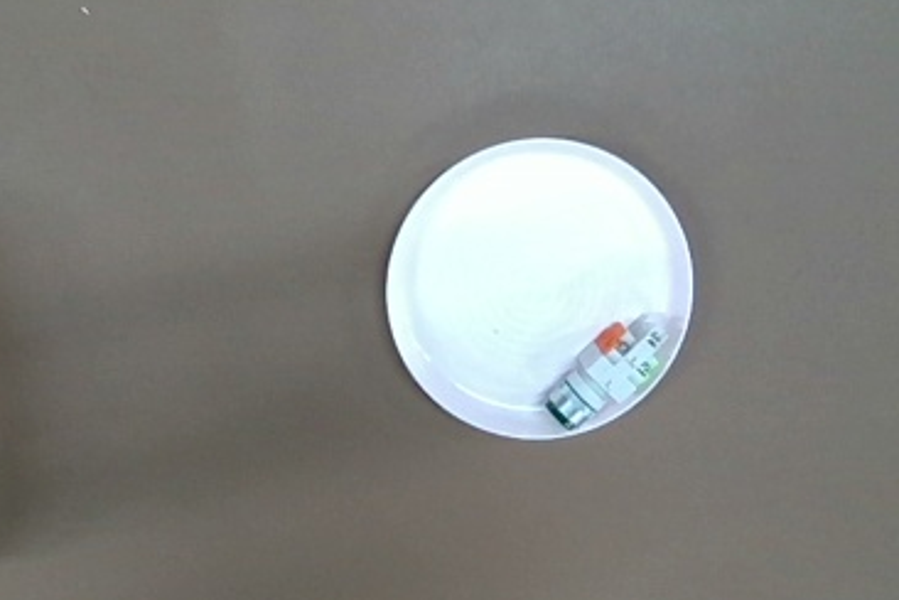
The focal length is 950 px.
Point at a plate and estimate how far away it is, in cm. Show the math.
Position in the image: (544, 242)
Opposite edges: (386, 288), (691, 288)
Size in the image = 691 − 386 = 305 px
Actual size ≈ 18.5 cm
Distance = focal length × actual size ÷ size in the image = 950 × 18.5 ÷ 305 = 57.6 cm
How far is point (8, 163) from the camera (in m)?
0.592
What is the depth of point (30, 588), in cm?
65.2
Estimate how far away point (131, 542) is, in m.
0.641
